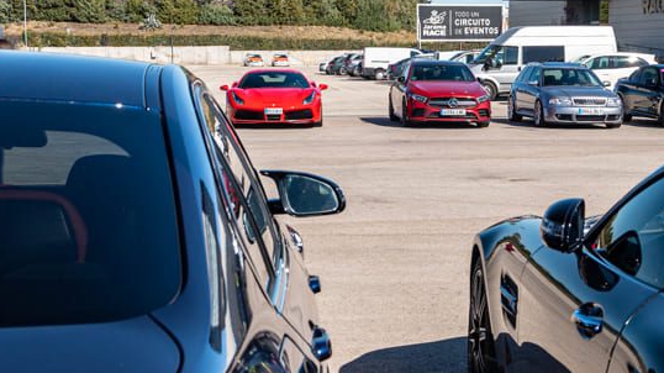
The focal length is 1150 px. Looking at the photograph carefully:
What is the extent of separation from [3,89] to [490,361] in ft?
9.34

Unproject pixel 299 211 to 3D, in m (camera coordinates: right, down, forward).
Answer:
(-0.11, 0.09, 4.02)

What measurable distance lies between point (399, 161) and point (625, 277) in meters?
15.1

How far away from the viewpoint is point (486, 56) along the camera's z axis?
39.6 m

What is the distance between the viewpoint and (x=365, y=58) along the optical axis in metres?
63.7

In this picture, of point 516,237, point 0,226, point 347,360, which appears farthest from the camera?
point 347,360

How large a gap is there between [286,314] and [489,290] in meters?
2.62

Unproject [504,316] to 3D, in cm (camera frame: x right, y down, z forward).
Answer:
(69, 52, 457)

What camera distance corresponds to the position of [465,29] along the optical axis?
76.7m

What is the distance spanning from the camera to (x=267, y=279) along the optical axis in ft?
8.24

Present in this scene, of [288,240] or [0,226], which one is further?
[288,240]

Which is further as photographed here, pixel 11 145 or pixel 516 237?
pixel 516 237

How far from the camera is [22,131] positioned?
2.56 meters

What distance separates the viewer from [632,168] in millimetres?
16614

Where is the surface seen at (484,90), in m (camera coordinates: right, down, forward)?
(3.44, -2.16, 25.93)

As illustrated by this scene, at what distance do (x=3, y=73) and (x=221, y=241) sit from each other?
90 cm

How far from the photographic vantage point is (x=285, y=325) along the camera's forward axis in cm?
232

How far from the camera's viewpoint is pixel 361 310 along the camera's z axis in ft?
24.6

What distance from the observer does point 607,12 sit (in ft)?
235

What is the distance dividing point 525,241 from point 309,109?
2134cm

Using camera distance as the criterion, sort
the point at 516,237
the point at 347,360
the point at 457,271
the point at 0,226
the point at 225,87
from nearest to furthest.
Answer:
the point at 0,226 < the point at 516,237 < the point at 347,360 < the point at 457,271 < the point at 225,87

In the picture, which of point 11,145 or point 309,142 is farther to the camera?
point 309,142

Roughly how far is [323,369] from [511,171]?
1436 cm
